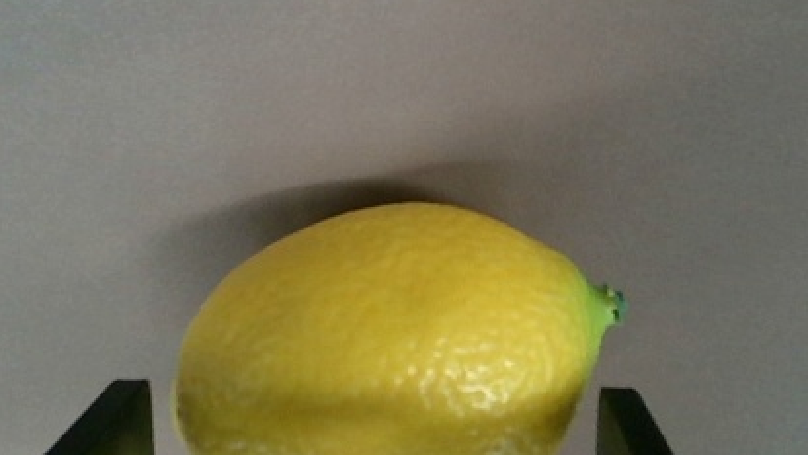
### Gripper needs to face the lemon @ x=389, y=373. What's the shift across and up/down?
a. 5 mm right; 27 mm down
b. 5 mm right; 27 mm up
b

